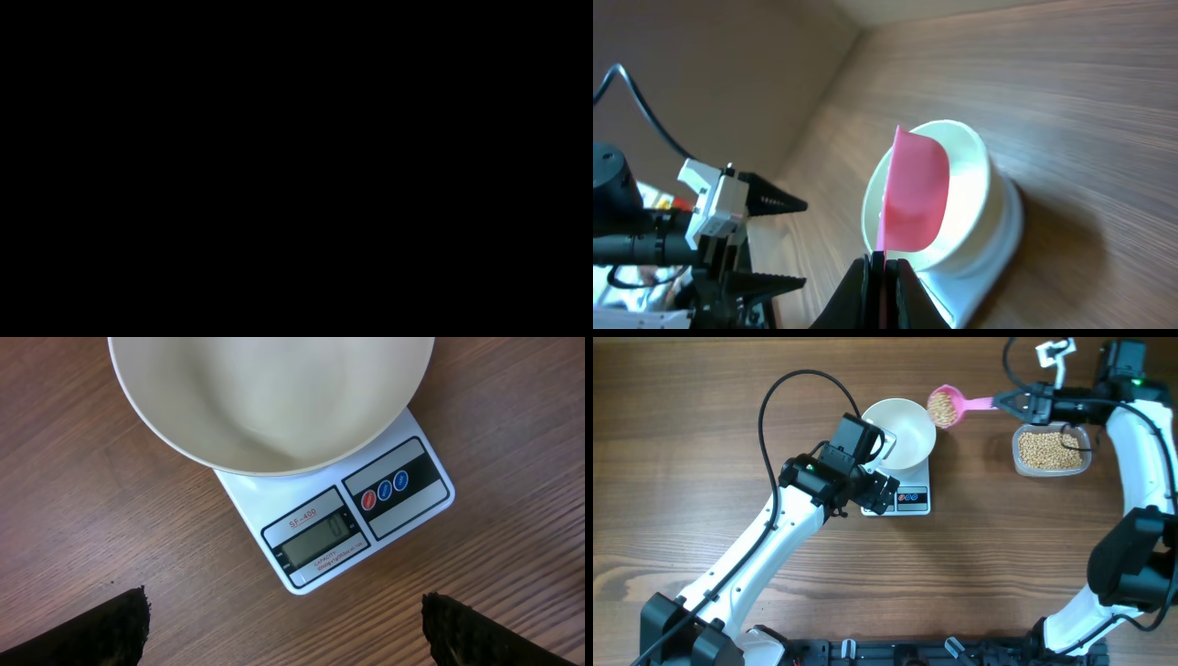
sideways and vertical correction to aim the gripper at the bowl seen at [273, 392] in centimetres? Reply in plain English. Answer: Needs 1.3 centimeters to the left and 5.0 centimeters up to point at the bowl seen at [273, 392].
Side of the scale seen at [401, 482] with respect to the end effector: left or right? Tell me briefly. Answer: The scale seen at [401, 482]? right.
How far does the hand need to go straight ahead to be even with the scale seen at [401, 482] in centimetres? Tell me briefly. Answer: Still 14.0 centimeters.
